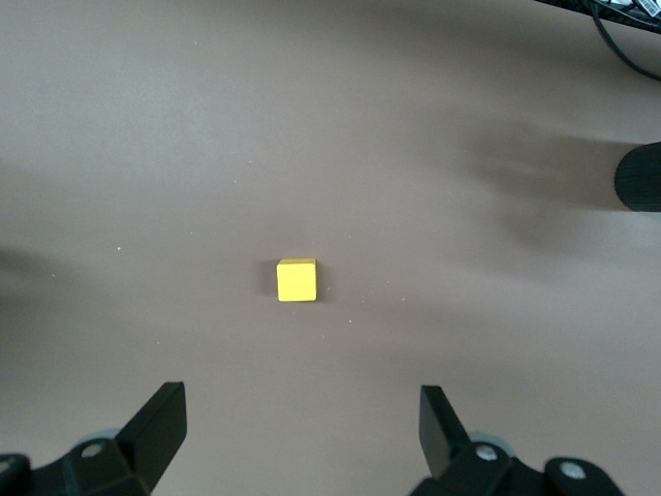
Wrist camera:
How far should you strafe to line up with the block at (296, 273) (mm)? 33 mm left
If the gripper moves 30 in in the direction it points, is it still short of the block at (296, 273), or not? No
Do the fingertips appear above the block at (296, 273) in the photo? No
